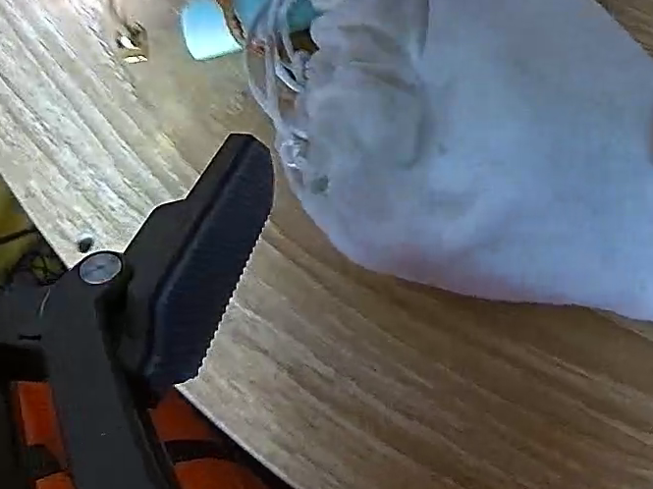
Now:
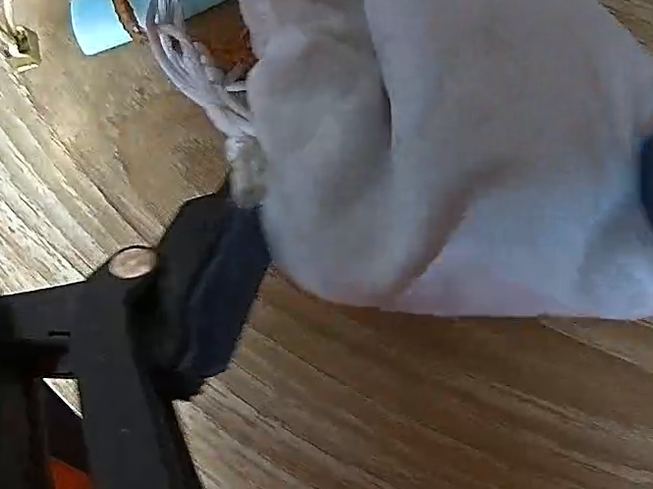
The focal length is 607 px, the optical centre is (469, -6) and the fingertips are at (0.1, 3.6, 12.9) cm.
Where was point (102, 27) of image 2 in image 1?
[210, 35]
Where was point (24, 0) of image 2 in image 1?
[128, 6]
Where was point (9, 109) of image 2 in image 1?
[113, 102]
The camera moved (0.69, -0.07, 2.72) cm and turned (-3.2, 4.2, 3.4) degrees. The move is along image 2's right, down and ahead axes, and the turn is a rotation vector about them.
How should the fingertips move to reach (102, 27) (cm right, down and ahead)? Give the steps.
Match in image 1: (210, 35)
Lens distortion: too large to triangulate
Estimated depth ≈ 13.2 cm
Right of the camera ≈ -9.2 cm
Down from the camera ≈ 0.8 cm
Offset = (right, down, depth) − fingertips = (-9.2, 0.8, 13.2) − (0.1, 3.6, 12.9) = (-9.3, -2.8, 0.3) cm
Would the fingertips close on that exact spot? no
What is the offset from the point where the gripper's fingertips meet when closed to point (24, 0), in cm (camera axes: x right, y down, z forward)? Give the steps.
Match in image 1: (128, 6)
Lens distortion: too large to triangulate
Estimated depth ≈ 15.3 cm
Right of the camera ≈ -14.0 cm
Down from the camera ≈ 0.2 cm
Offset = (right, down, depth) − fingertips = (-14.0, 0.2, 15.3) − (0.1, 3.6, 12.9) = (-14.1, -3.4, 2.4) cm
Would the fingertips close on that exact spot? no
